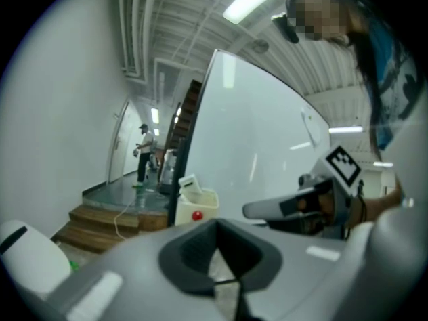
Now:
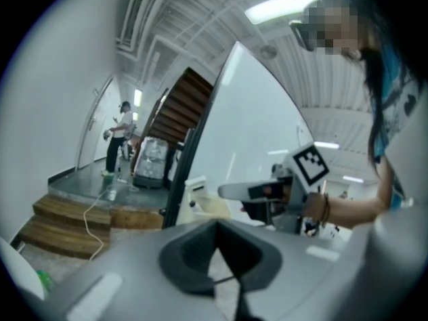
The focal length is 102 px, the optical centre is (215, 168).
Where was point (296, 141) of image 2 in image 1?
[304, 129]
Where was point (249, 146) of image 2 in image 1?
[241, 143]
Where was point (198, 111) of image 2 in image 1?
hidden
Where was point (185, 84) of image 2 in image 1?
[194, 96]
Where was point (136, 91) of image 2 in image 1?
[152, 109]
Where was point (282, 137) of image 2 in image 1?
[283, 128]
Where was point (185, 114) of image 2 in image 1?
hidden
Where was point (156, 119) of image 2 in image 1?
[174, 132]
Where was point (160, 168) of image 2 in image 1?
hidden
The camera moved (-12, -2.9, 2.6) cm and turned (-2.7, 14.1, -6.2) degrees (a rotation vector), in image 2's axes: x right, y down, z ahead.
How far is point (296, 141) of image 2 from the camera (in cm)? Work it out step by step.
In image 1: (304, 129)
Lens distortion: too large to triangulate
Depth ~ 61.4 cm
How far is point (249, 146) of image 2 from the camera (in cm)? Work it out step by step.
In image 1: (241, 143)
Lens distortion: small
With the camera's turn undone = (241, 143) rotated by (2.7, -14.1, 6.2) degrees = (218, 140)
Shift in x = 218 - 249 = -31 px
Pixels from centre = 218 - 215 = 3 px
Depth = (focal length * move right - pixels from centre * move ahead) / shift = (102 * (-12) - 3 * 2.6) / (-31) = (-1224 - 7.8) / (-31) = -1231.8 / (-31) = 39.7 cm
